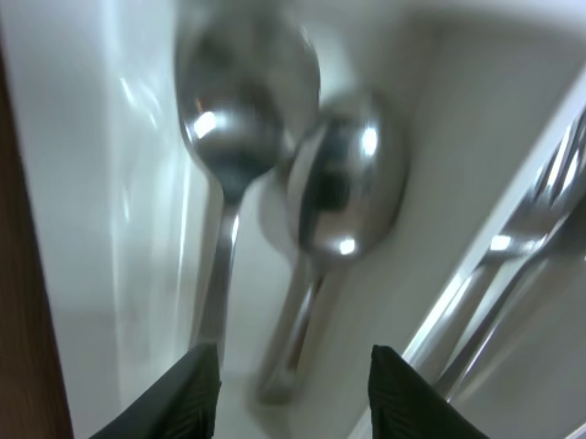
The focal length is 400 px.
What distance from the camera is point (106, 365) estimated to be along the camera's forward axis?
0.22 metres

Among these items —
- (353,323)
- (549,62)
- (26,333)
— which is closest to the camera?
(549,62)

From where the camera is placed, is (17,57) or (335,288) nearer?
(17,57)

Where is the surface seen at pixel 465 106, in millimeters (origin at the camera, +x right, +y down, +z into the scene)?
(49, -32, 113)

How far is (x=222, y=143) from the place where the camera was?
5.12 inches

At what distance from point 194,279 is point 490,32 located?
0.15m

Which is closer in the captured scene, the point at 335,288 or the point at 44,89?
the point at 44,89

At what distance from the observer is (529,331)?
20.2 centimetres

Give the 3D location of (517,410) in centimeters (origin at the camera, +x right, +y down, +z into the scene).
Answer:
(11.6, 9.9, 20.5)

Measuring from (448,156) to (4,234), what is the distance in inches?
6.94

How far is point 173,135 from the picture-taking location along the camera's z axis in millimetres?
140

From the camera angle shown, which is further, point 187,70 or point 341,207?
point 341,207

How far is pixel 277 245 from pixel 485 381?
15.1cm

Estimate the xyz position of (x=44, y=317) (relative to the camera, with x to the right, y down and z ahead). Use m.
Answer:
(-0.123, 0.049, 0.195)

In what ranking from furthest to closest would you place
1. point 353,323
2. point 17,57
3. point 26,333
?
point 26,333 → point 353,323 → point 17,57

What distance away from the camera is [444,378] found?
0.23m

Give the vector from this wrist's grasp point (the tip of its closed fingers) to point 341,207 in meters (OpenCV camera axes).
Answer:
(0.019, -0.039, 0.052)

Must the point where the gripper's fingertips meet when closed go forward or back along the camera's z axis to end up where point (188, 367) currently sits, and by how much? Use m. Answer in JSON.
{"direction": "back", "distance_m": 0.018}

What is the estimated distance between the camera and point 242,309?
193 millimetres

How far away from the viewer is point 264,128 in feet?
0.42

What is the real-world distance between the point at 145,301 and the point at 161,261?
0.03 m

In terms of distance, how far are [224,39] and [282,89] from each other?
0.02 metres

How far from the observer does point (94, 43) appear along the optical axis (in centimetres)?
12.2

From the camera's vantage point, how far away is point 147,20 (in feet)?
0.38

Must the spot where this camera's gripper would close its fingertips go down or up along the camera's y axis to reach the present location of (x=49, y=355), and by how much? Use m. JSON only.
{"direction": "down", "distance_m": 0.039}

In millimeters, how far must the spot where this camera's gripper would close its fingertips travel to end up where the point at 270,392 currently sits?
152

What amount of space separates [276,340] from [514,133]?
0.495 ft
